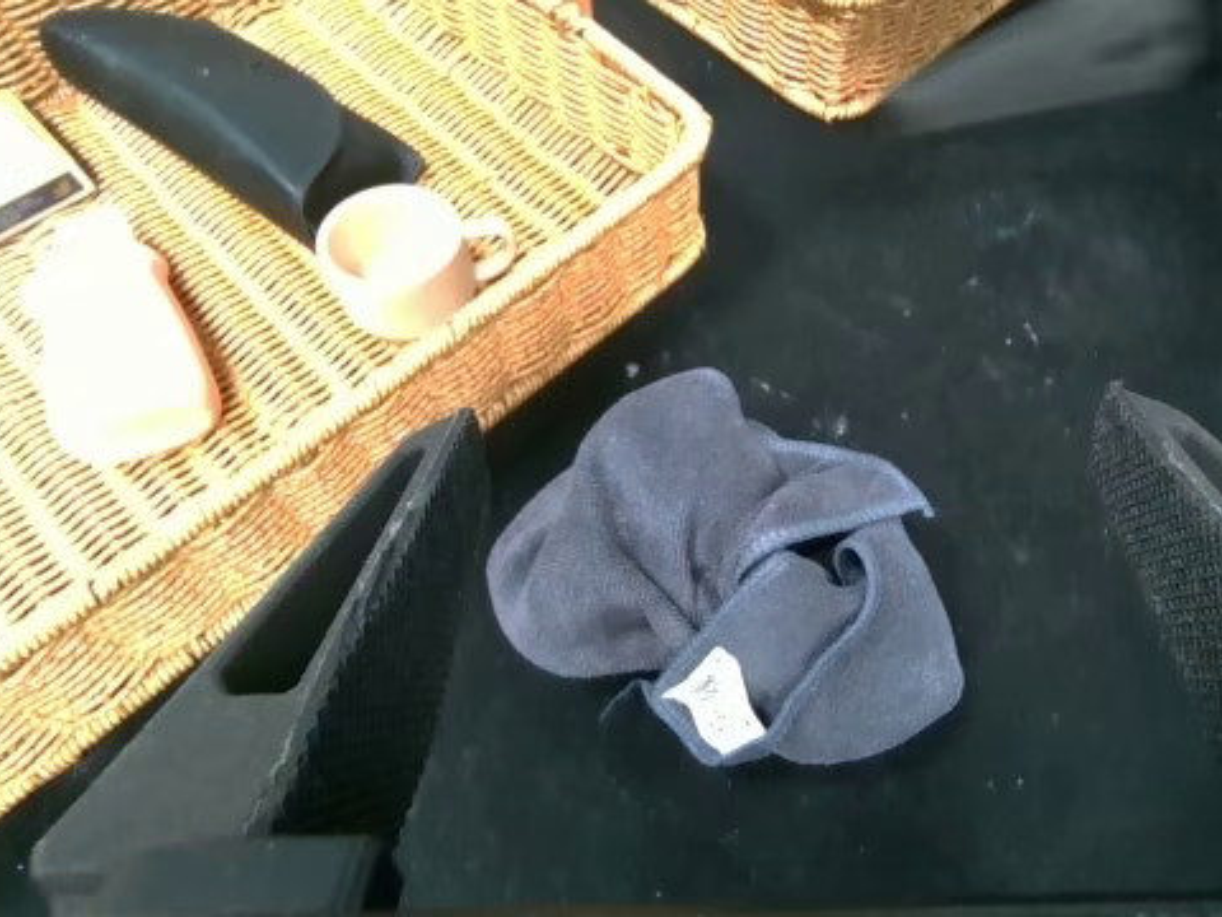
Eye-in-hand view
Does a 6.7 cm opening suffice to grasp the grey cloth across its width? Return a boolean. false
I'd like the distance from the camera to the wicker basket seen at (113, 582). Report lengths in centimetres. 24.2 cm from the camera.
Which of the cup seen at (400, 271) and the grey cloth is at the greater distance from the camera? I think the cup.
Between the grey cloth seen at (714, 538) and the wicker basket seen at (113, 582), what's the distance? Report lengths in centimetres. Looks like 17.9 cm.
